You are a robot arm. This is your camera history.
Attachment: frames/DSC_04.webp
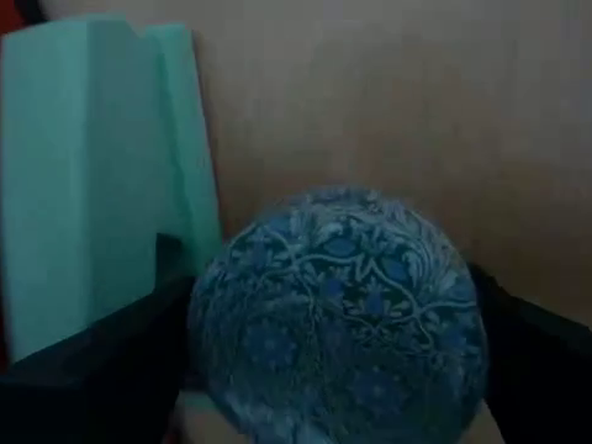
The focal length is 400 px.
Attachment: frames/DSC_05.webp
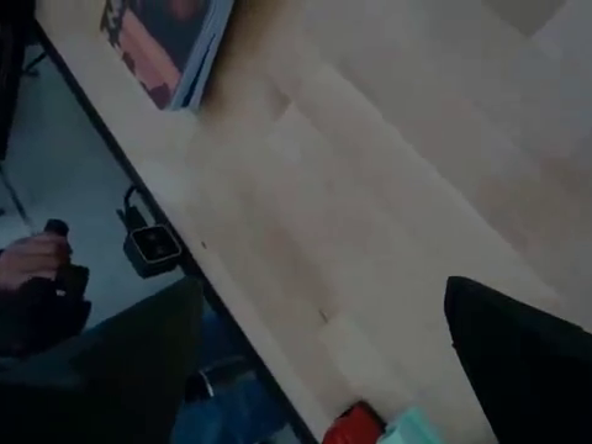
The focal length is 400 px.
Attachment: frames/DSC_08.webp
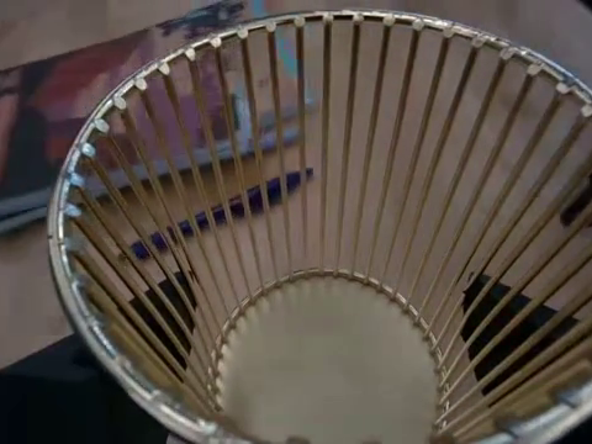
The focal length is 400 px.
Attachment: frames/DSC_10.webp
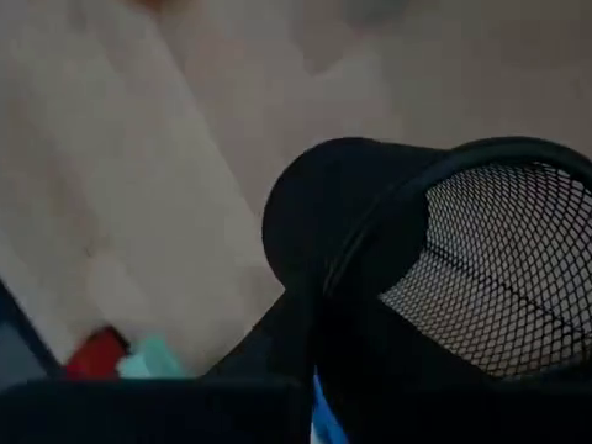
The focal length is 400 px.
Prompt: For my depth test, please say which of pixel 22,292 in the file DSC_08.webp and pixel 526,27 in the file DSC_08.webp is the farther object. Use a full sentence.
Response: Out of pixel 22,292 in the file DSC_08.webp and pixel 526,27 in the file DSC_08.webp, the one further from the camera is pixel 526,27 in the file DSC_08.webp.

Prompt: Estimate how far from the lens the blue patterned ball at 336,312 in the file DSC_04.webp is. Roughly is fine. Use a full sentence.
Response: Along the camera's viewing axis, the blue patterned ball at 336,312 in the file DSC_04.webp is 72 mm out.

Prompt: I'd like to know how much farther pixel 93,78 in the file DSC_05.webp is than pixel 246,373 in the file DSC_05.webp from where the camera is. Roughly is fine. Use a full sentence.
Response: With pixel 246,373 in the file DSC_05.webp set to zero depth, pixel 93,78 in the file DSC_05.webp sits at 86 mm.

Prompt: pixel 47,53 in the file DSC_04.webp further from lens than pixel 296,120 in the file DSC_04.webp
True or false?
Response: False.

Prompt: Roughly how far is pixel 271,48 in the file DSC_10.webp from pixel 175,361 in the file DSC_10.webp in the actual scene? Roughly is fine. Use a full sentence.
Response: The 3D distance between pixel 271,48 in the file DSC_10.webp and pixel 175,361 in the file DSC_10.webp comes to 275 mm.

